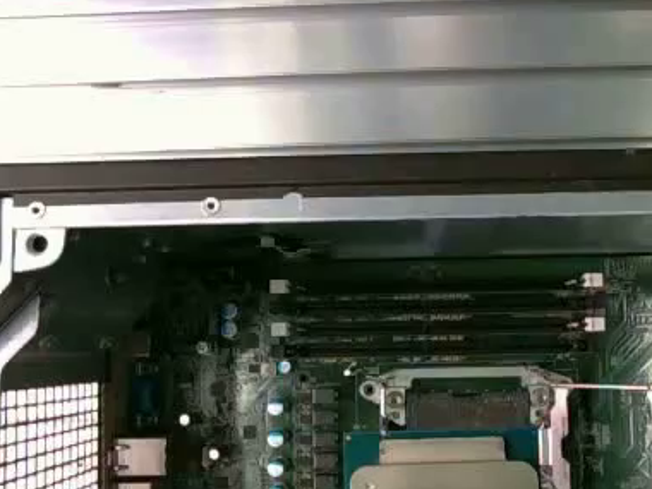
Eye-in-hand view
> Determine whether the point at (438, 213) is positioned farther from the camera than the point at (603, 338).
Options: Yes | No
No
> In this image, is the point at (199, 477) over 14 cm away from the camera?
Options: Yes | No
Yes
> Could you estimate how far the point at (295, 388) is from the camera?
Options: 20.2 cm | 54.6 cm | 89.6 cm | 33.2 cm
33.2 cm
